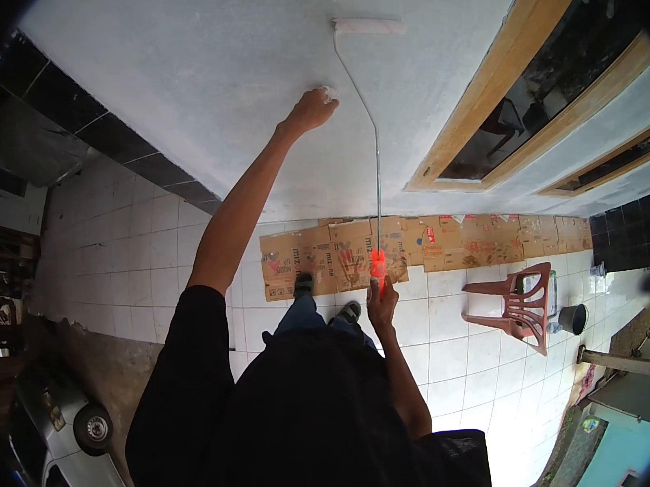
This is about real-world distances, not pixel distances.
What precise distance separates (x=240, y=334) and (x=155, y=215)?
49.18 inches

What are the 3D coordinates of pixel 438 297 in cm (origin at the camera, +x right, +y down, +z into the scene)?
(73.9, 34.7, 148.3)

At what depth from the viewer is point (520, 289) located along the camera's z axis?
1.013 metres

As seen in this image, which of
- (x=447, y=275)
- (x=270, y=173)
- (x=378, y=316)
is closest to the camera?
(x=270, y=173)

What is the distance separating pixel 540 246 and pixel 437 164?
4.989 ft

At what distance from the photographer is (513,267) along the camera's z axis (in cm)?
148.6

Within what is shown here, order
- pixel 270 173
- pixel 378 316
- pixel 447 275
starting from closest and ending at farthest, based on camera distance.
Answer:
pixel 270 173, pixel 378 316, pixel 447 275

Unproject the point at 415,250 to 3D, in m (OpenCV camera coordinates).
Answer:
(0.584, 0.044, 1.551)

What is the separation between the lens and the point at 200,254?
1.044ft

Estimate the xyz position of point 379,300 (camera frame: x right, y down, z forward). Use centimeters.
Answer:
(11.6, 12.1, 50.9)

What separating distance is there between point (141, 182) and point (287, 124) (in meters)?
2.262

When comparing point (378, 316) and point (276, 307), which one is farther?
point (276, 307)

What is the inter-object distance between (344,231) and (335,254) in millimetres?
153

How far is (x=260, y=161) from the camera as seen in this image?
1.178ft

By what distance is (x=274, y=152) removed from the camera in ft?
1.190

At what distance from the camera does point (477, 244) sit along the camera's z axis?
1.520 meters

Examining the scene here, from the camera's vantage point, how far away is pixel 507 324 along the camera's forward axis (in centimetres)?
104.3

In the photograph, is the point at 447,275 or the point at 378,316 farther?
the point at 447,275

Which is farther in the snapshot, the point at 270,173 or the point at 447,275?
the point at 447,275

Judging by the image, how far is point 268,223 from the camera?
5.319 ft

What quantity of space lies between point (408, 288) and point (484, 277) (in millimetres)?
586

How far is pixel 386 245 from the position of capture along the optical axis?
5.082 ft

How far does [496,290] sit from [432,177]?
30.84 inches
